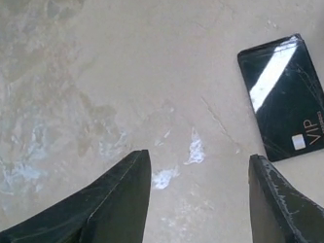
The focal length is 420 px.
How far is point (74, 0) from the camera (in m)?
0.37
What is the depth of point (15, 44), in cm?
36.8
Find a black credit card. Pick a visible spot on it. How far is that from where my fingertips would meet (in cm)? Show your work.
Where the fingertips would meet: pixel (197, 162), depth ≈ 14.8 cm
Black credit card: pixel (287, 97), depth ≈ 33.7 cm
Forward = object depth - fingertip depth = 33.7 - 14.8 = 18.9 cm
Right of the fingertips ≈ 6.2 cm
Down from the fingertips ≈ -2.1 cm
Distance = sqrt(forward^2 + right^2 + down^2) = sqrt(18.9^2 + 6.2^2 + (-2.1)^2) = 20.0 cm
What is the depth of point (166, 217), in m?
0.34
